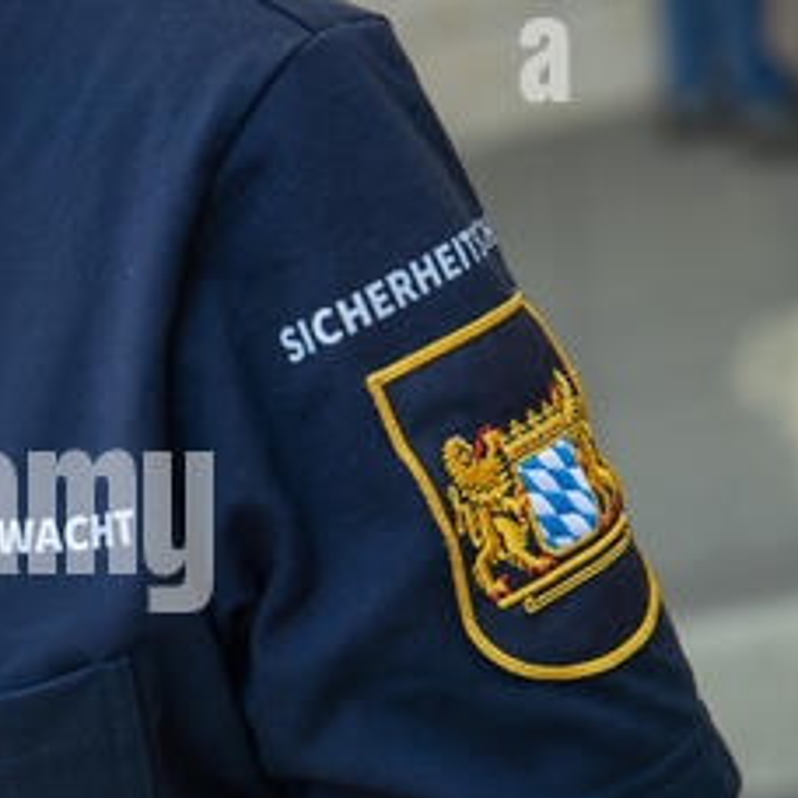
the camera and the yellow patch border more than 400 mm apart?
Yes.
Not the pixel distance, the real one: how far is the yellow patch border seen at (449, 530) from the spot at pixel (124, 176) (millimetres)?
About 124 mm.
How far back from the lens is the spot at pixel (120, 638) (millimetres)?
About 693 mm.
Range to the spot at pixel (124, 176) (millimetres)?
About 693 mm.
